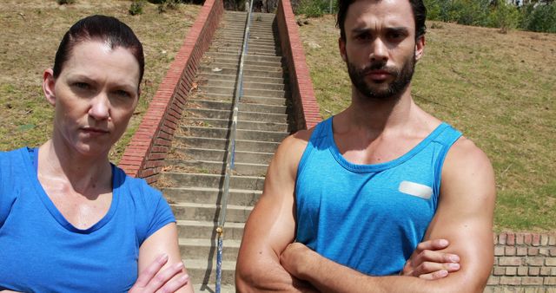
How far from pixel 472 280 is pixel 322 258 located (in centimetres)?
50

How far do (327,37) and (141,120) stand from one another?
718 centimetres

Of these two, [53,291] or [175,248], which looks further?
[175,248]

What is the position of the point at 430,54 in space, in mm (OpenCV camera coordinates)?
(4151, -2519, 13617)

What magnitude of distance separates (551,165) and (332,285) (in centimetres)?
764

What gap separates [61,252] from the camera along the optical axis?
1.48 m

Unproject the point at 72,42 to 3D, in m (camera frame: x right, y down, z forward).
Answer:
(-0.65, -0.33, 1.59)

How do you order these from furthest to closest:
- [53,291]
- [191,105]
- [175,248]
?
[191,105], [175,248], [53,291]

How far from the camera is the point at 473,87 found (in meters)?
11.5

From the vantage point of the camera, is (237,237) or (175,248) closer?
(175,248)

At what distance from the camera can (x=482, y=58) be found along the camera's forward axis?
13586 mm

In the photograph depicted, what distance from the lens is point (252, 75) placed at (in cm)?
1062

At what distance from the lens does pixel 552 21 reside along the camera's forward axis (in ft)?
61.5

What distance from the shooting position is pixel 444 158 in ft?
5.77

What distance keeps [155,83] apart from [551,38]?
43.3ft

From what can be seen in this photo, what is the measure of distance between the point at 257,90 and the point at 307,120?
9.22ft

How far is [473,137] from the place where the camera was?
28.7 ft

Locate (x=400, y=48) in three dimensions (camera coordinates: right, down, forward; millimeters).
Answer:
(457, -366, 1874)

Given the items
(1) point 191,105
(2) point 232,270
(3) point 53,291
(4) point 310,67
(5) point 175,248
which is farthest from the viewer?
(4) point 310,67

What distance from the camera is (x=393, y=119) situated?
196 centimetres

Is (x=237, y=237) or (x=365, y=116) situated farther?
(x=237, y=237)

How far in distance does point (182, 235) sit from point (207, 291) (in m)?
1.02

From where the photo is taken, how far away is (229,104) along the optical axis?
30.4 feet
